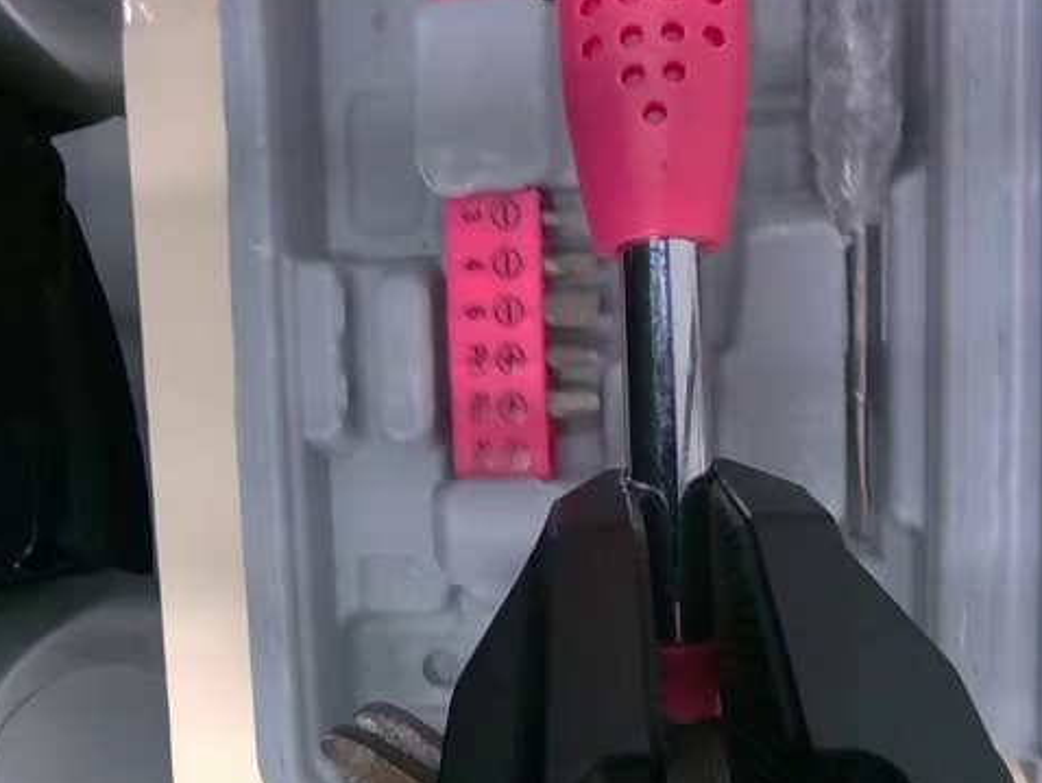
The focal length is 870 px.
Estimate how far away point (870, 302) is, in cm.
13.2
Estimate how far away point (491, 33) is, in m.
0.136
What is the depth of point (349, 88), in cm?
14.8
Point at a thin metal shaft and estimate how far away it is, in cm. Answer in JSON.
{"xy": [663, 365], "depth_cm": 9.4}
